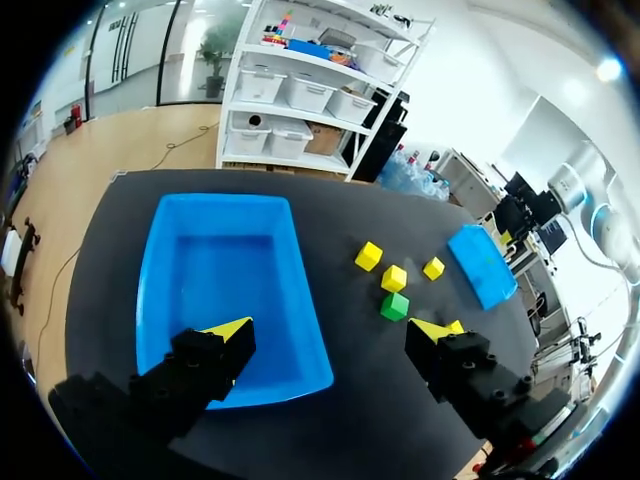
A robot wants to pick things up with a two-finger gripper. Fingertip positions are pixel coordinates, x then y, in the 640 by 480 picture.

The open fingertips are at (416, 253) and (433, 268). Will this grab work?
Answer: No

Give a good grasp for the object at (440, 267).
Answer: [[422, 262], [438, 279]]

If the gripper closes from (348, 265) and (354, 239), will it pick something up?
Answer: No

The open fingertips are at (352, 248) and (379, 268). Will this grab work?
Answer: Yes

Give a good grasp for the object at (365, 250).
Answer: [[352, 250], [378, 267]]

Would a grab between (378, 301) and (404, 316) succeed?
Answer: Yes

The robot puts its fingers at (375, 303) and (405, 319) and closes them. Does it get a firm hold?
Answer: Yes

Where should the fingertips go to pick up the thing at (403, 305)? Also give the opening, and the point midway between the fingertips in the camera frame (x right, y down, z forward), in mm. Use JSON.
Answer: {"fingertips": [[371, 299], [409, 320]], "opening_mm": 75, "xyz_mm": [95, 102, 304]}

